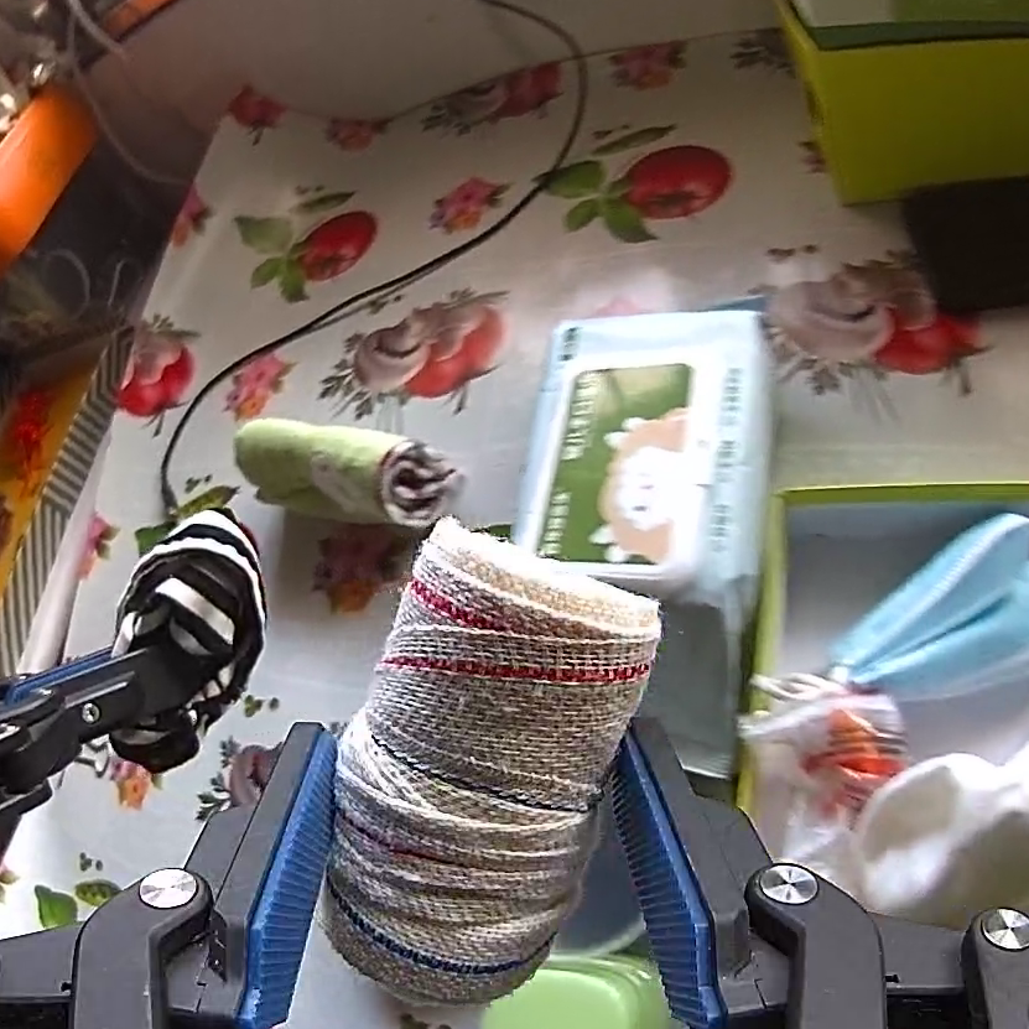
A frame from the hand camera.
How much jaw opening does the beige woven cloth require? approx. 40 millimetres
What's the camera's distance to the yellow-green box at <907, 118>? approx. 272 millimetres
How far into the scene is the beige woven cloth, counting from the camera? approx. 101 millimetres
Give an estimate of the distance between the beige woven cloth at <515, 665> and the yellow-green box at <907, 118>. approx. 339 millimetres
